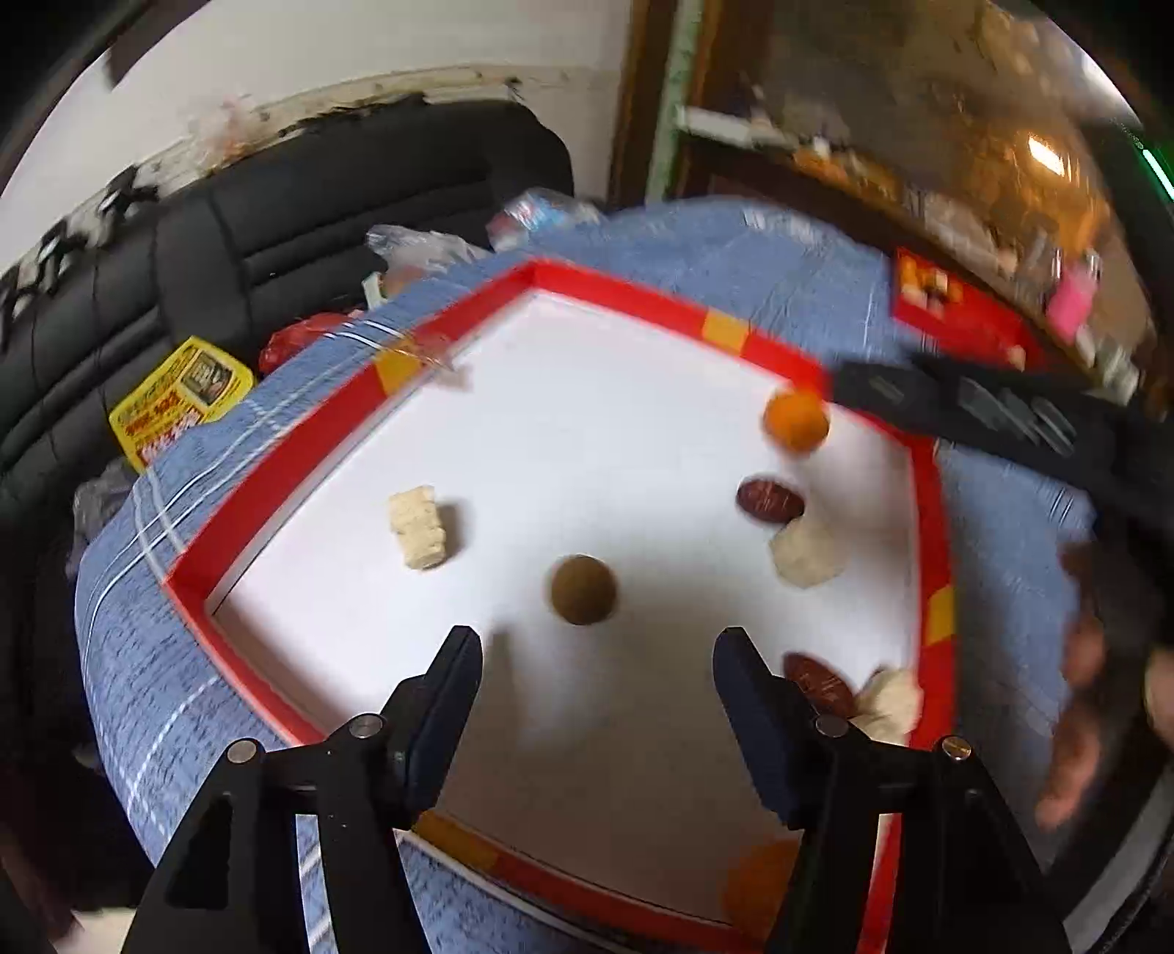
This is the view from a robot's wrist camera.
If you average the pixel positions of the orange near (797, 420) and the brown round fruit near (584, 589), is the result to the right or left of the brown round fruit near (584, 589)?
Right
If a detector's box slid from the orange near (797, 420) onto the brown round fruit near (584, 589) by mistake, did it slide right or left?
Left
